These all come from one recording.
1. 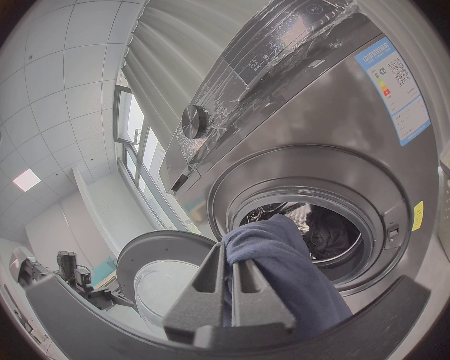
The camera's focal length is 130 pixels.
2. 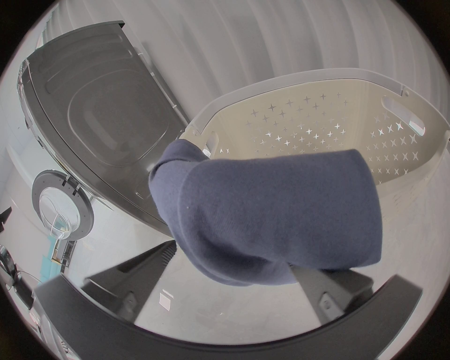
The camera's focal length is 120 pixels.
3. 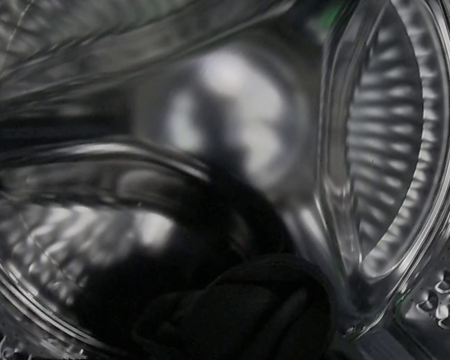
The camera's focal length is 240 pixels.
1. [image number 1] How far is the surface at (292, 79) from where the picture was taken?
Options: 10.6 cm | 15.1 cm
10.6 cm
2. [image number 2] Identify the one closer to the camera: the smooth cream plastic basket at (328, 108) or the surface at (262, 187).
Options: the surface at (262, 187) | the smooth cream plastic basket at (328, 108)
the surface at (262, 187)
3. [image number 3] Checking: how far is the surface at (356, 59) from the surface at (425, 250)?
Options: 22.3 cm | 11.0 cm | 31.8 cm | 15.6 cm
22.3 cm
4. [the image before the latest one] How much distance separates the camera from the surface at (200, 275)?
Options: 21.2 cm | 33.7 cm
33.7 cm
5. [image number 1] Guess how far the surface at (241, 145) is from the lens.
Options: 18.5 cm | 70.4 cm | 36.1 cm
18.5 cm
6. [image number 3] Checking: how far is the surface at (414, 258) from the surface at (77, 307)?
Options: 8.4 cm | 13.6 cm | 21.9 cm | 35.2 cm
35.2 cm
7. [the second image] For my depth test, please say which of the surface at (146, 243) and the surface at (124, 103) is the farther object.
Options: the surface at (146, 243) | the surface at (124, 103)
the surface at (146, 243)
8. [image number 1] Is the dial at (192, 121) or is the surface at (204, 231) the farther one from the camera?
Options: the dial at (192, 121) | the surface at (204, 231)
the surface at (204, 231)
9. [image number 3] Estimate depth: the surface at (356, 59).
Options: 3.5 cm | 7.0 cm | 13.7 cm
13.7 cm
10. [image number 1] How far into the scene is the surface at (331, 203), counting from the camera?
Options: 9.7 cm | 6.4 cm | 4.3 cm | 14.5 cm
14.5 cm
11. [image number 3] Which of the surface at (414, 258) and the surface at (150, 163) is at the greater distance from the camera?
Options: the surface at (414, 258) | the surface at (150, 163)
the surface at (414, 258)
